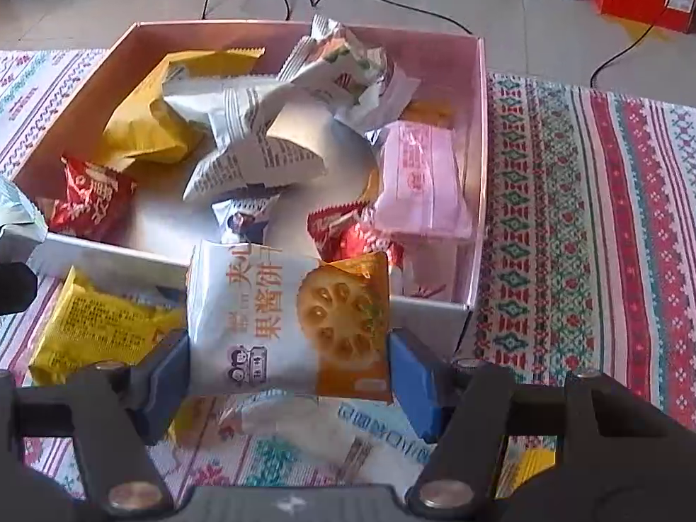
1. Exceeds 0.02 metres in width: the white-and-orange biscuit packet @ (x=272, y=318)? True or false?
True.
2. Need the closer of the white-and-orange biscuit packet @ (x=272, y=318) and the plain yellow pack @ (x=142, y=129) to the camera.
The white-and-orange biscuit packet.
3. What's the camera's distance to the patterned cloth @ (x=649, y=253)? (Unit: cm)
24.6 centimetres.
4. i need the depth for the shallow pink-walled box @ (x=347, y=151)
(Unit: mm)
318 millimetres.
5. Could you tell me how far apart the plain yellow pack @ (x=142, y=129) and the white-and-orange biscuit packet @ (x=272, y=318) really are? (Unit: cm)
19.7 centimetres.
